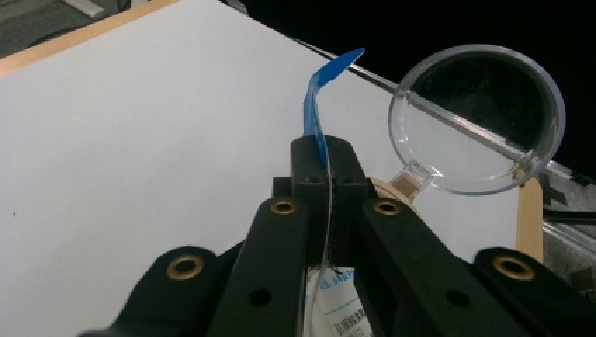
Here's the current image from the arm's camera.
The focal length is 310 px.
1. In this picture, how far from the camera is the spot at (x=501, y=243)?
It's roughly 307 millimeters from the lens.
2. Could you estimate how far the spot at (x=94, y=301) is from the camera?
That's 200 millimeters.
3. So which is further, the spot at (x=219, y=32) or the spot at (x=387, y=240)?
I'd go with the spot at (x=219, y=32).
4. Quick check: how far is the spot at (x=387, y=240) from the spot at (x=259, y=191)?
The distance is about 218 millimeters.
